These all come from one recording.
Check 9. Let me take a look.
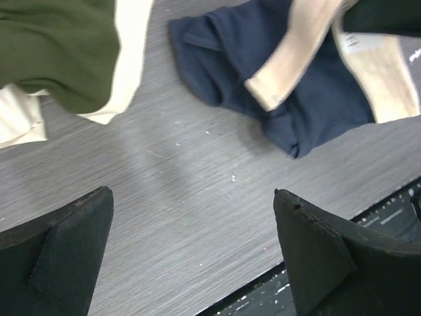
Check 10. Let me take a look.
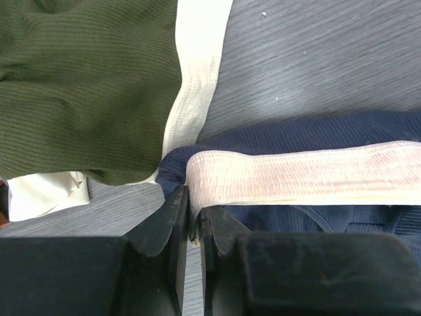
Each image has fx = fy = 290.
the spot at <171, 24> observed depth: 160 millimeters
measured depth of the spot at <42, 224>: 212 millimeters
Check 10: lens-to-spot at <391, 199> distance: 124 millimeters
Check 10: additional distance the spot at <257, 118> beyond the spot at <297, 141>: 27 millimeters
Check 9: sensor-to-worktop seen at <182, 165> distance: 294 millimeters
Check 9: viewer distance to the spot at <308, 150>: 293 millimeters
